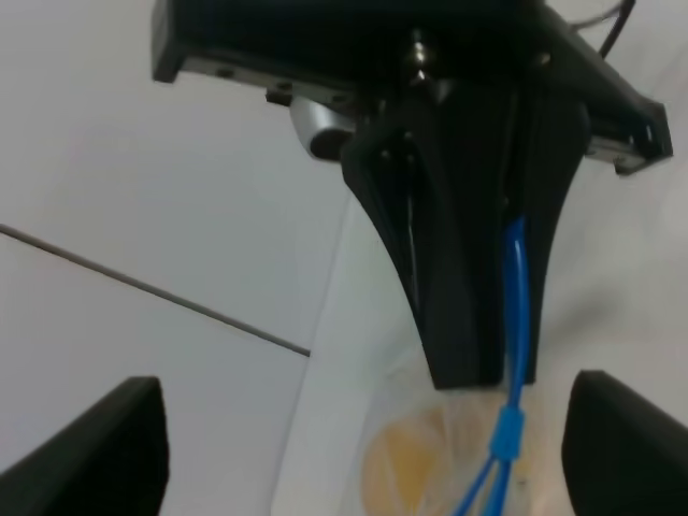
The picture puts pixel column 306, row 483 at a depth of 19.3 in.
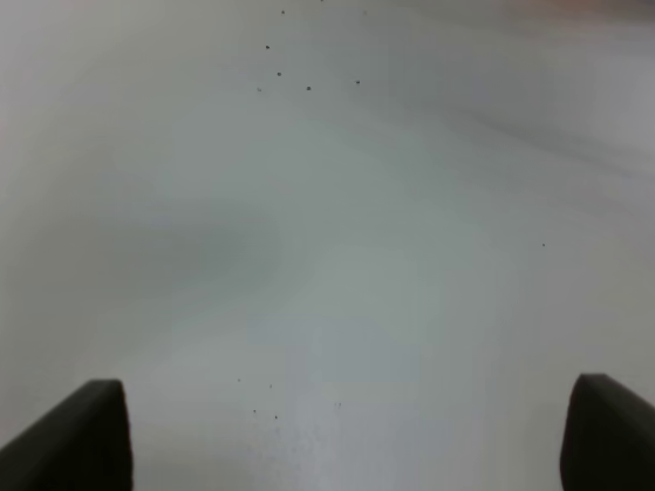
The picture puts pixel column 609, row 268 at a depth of 16.7 in.
